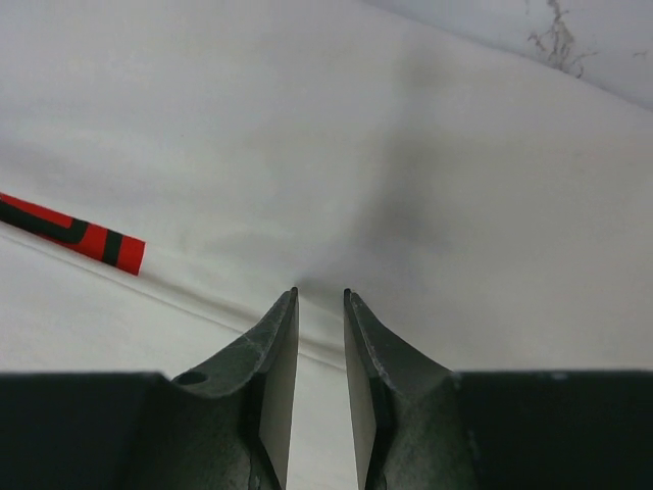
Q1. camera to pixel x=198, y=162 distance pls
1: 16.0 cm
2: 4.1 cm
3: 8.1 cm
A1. 1

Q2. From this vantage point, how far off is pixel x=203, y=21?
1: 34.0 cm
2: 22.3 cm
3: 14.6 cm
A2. 3

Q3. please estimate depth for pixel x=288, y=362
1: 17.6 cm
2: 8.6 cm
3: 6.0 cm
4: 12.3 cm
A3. 4

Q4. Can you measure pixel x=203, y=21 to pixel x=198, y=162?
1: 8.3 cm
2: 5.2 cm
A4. 2

